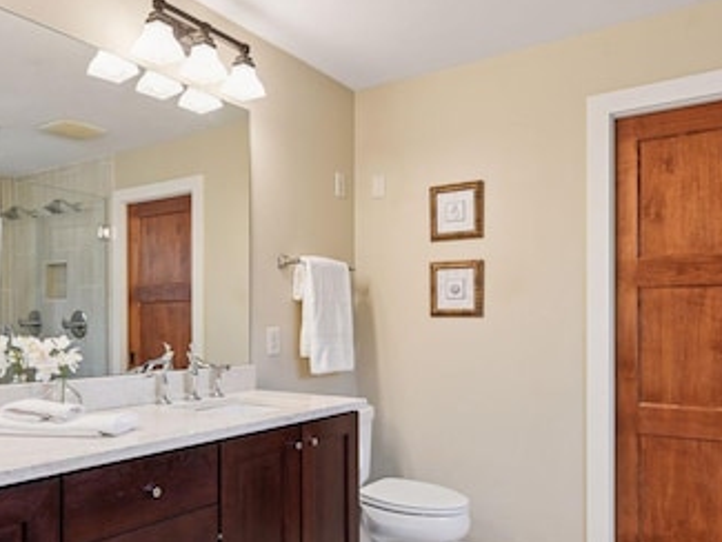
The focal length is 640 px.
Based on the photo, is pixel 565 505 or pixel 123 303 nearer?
pixel 123 303

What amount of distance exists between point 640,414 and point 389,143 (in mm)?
1668

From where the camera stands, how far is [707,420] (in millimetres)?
2424

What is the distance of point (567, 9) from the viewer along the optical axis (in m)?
2.54

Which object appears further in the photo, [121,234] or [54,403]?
[121,234]

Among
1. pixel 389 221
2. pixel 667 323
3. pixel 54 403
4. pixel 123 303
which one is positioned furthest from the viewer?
pixel 389 221

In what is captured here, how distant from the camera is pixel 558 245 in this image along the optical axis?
271cm

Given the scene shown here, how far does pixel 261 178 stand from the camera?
264cm

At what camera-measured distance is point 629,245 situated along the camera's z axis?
8.59ft

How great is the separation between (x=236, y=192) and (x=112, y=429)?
125 centimetres

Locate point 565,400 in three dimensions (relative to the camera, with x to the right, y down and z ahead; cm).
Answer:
(85, 55, 265)

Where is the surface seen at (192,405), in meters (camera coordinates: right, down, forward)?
(-0.57, 0.46, 2.09)

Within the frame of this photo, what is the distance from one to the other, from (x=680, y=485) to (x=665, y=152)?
1295mm

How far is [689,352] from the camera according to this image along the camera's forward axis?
2477 millimetres

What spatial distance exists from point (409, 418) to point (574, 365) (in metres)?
0.83

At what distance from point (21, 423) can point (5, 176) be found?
0.72 meters

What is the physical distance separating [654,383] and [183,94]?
2120 mm

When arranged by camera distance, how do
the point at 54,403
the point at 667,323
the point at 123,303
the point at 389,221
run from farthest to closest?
the point at 389,221, the point at 667,323, the point at 123,303, the point at 54,403

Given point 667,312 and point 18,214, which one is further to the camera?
point 667,312

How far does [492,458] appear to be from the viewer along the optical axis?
9.20 ft

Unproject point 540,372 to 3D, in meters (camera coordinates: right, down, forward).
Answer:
(0.76, 0.44, 2.71)

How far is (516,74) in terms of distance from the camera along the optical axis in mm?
2861

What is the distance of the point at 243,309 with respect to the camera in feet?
8.30
